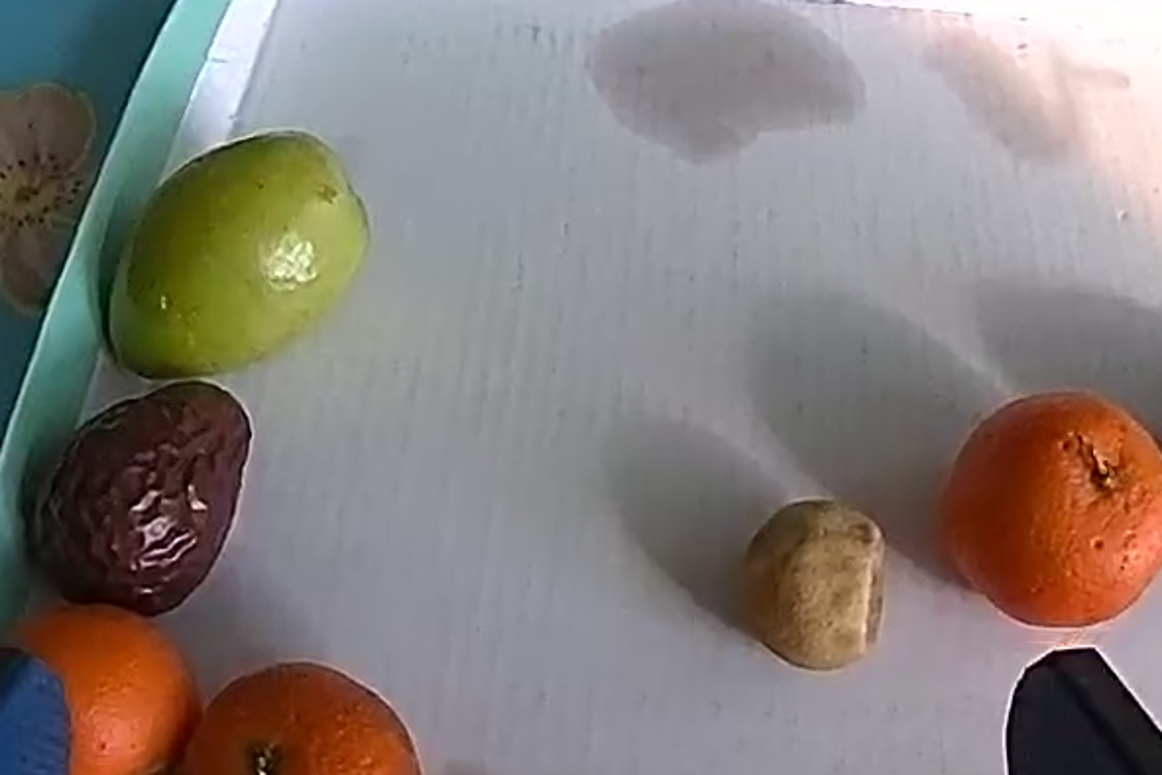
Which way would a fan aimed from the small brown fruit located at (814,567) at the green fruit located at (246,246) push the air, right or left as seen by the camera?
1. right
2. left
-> 2
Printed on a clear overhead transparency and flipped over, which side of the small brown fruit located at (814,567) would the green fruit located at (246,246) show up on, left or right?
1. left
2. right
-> 2
